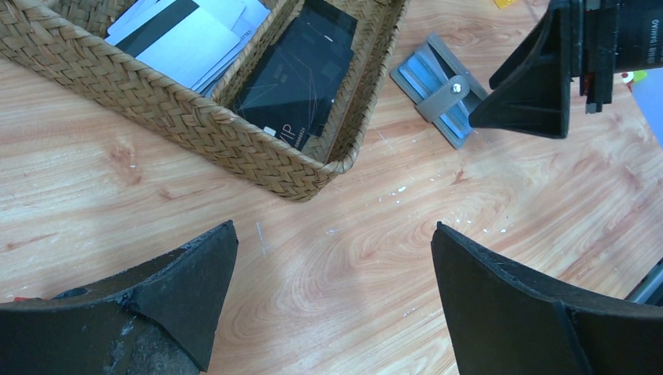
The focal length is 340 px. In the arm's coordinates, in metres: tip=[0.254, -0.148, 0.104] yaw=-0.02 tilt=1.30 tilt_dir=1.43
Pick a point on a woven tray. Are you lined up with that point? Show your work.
Woven tray: pixel (54, 29)
Going straight down, the gripper lands at: (278, 264)
Error right in the image ≈ -0.133 m
Error up in the image ≈ 0.089 m
Image right, in the arm's axes = (cos(yaw), sin(yaw)) = (cos(-0.02), sin(-0.02)) = (1.000, -0.020)
Image up, in the arm's axes = (-sin(yaw), cos(yaw)) = (0.020, 1.000)
Move = error right * image right + error up * image up = -0.133 * (1.000, -0.020) + 0.089 * (0.020, 1.000) = (-0.131, 0.092) m
Goal = tip + move = (0.254, -0.148) + (-0.131, 0.092) = (0.123, -0.056) m
Distance to move = sqrt((-0.131)^2 + 0.092^2) = 0.160 m
Lined up (within 0.02 m)? 0.160 >= 0.02, so no
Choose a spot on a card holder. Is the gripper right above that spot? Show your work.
Card holder: pixel (431, 76)
Going straight down, the gripper lands at: (278, 264)
Error right in the image ≈ 0.138 m
Error up in the image ≈ 0.196 m
Image right, in the arm's axes = (cos(yaw), sin(yaw)) = (cos(-0.02), sin(-0.02)) = (1.000, -0.020)
Image up, in the arm's axes = (-sin(yaw), cos(yaw)) = (0.020, 1.000)
Move = error right * image right + error up * image up = 0.138 * (1.000, -0.020) + 0.196 * (0.020, 1.000) = (0.142, 0.193) m
Goal = tip + move = (0.254, -0.148) + (0.142, 0.193) = (0.396, 0.045) m
Distance to move = sqrt(0.142^2 + 0.193^2) = 0.240 m
Lined up (within 0.02 m)? 0.240 >= 0.02, so no
